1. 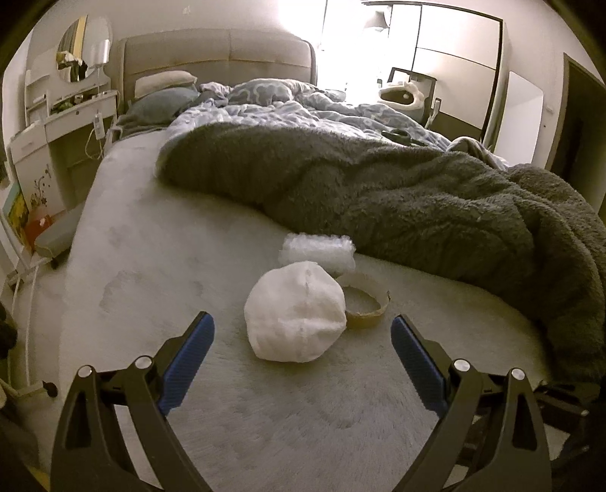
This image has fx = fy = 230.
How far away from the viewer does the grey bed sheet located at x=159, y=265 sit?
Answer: Roughly 19.7 cm
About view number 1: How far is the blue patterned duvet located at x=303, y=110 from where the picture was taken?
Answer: Roughly 80.6 cm
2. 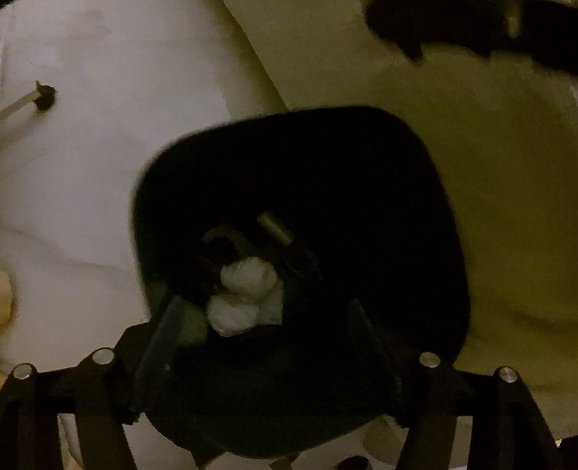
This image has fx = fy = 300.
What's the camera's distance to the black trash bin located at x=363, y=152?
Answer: Roughly 25.3 cm
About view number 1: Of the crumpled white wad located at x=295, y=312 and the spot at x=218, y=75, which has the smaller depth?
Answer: The crumpled white wad located at x=295, y=312
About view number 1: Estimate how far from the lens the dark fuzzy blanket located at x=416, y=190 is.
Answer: Roughly 25.3 cm
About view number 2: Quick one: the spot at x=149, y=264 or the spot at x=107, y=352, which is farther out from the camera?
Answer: The spot at x=149, y=264
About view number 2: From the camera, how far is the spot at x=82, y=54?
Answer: Roughly 41.6 cm
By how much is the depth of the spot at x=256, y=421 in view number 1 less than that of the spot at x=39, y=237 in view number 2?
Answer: 25.9 cm
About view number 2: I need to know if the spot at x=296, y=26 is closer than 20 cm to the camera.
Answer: No
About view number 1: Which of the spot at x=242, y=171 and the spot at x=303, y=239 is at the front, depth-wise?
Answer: The spot at x=303, y=239
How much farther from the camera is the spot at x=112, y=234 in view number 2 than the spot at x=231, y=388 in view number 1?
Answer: 28.0 cm
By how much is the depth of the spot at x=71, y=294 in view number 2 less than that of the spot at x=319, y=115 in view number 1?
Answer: 59.7 cm
